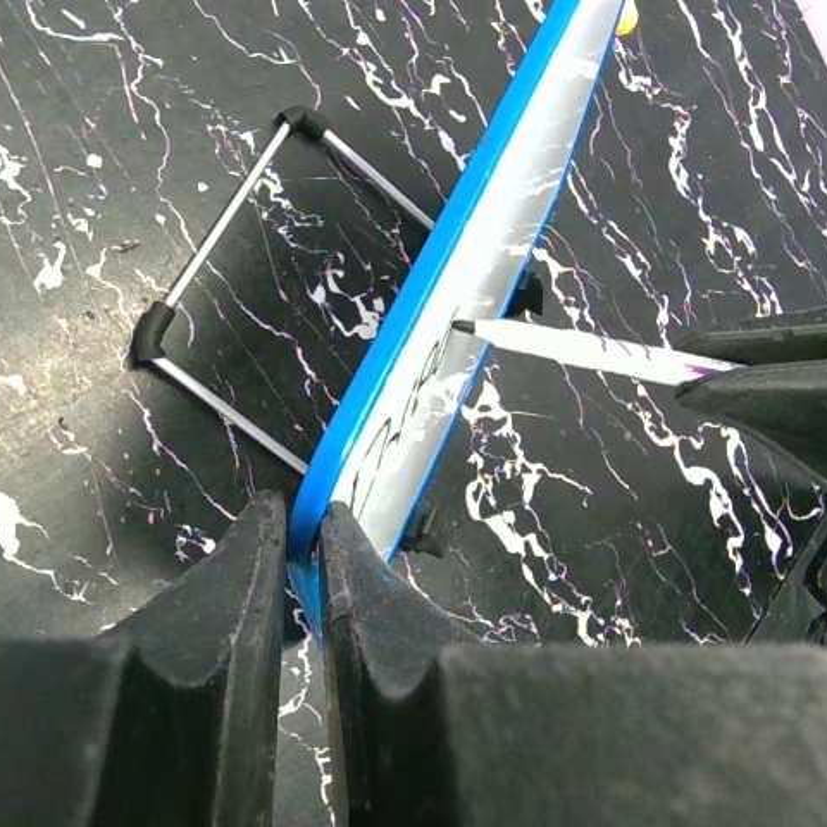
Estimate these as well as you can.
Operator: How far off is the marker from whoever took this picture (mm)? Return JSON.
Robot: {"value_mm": 212}
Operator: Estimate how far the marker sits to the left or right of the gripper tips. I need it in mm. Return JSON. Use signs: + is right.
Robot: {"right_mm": 78}
